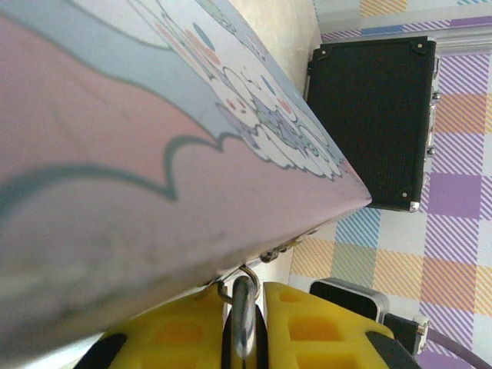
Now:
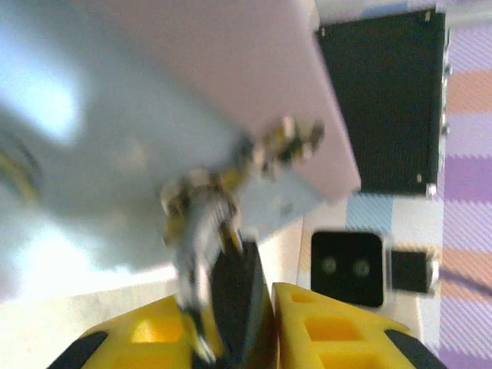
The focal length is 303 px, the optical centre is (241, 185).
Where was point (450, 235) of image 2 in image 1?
[431, 246]
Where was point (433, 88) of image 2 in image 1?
[422, 111]
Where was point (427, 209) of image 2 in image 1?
[412, 221]
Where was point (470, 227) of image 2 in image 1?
[450, 240]
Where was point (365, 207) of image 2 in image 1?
[355, 215]
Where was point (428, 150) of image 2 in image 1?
[414, 168]
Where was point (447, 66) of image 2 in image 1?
[435, 92]
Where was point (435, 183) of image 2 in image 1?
[418, 201]
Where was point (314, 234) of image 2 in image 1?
moved
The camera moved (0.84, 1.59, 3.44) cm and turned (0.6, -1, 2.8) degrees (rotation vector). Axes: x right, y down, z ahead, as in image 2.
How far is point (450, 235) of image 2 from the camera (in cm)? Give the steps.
In image 1: (431, 246)
Lens distortion: small
Corrected for the turn = (431, 246) rotated by (-0.6, 1, -2.8) degrees = (442, 240)
Disparity in x = 442 - 450 = -8 px, too small to triangulate
Estimated depth ~ 55.7 cm
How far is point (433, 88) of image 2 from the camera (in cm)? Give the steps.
In image 1: (422, 111)
Lens distortion: small
Corrected for the turn = (422, 111) rotated by (-0.6, 1, -2.8) degrees = (425, 105)
Disparity in y = 105 - 88 = 17 px
Pixels from centre = 105 - 185 = -80 px
Depth = (focal length * move down - pixels from centre * move ahead) / disparity = (303 * 1.59 - (-80) * 3.44) / 17 = (481.77 - (-275.2)) / 17 = 756.97 / 17 = 44.5 cm
